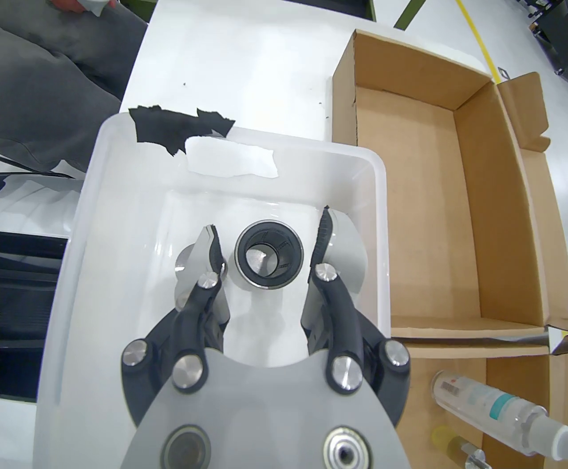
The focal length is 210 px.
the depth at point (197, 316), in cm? Approx. 7.4 cm.
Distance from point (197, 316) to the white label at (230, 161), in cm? Approx. 13.5 cm.
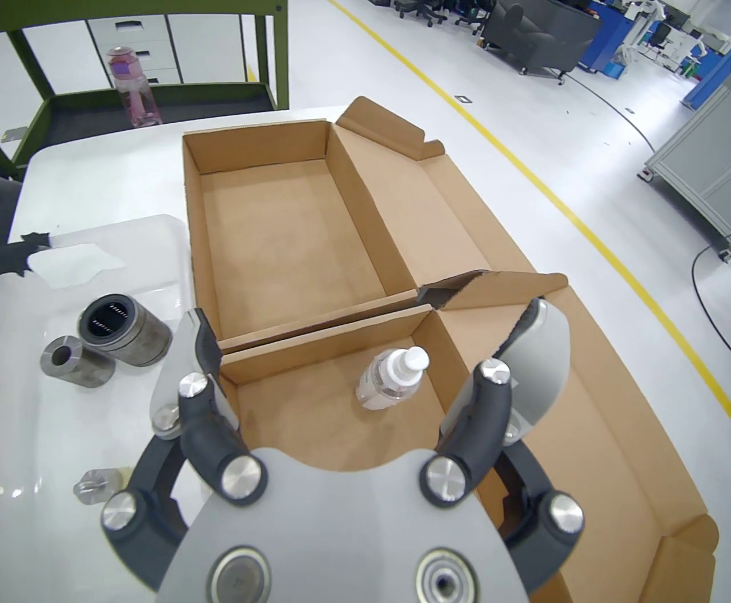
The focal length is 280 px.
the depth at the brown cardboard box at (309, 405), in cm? Approx. 28.3 cm.
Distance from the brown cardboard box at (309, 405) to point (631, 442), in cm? Approx. 39.2 cm.
